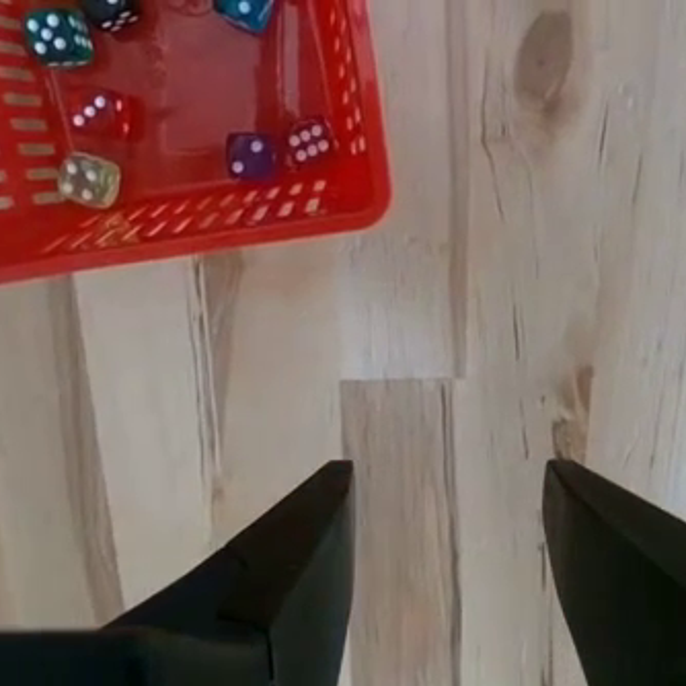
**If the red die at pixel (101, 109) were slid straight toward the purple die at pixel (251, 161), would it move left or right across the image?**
right

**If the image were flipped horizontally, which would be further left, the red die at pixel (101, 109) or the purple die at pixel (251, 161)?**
the purple die

